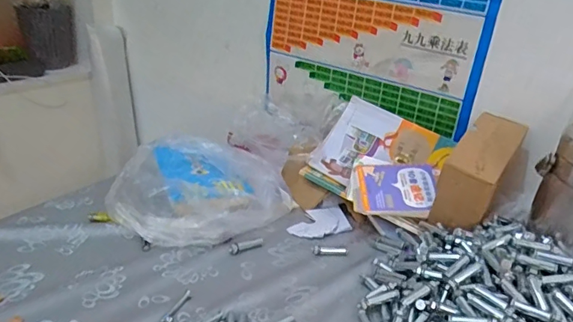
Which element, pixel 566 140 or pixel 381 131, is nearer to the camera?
pixel 566 140

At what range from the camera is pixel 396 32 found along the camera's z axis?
0.858 metres

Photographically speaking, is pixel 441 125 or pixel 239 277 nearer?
pixel 239 277

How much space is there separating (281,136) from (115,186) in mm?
313

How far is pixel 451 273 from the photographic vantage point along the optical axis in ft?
1.888

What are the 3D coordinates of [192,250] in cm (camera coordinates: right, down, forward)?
(-13.8, 13.1, 67.9)

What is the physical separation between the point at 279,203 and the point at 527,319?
1.232 ft

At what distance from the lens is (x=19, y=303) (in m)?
0.569

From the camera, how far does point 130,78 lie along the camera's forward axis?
1477 millimetres

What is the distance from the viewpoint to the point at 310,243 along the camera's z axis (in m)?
0.717

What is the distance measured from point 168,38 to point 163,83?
139 millimetres

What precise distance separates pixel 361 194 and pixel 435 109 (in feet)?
0.839

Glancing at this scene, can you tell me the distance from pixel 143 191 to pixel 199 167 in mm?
145

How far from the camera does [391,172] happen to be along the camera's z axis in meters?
0.759

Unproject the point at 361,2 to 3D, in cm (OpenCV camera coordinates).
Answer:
(14.2, -30.0, 88.2)

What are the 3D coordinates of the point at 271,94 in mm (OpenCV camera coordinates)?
(-34, -155, 1084)

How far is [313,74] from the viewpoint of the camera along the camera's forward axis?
3.287ft

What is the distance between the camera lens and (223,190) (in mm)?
805

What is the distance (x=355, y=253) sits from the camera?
69.1 cm

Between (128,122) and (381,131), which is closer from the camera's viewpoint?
(381,131)

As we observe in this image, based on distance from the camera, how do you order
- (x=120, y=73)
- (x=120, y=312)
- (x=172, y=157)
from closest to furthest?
(x=120, y=312) → (x=172, y=157) → (x=120, y=73)

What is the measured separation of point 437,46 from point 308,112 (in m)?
0.313

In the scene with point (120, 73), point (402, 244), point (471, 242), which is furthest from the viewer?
point (120, 73)
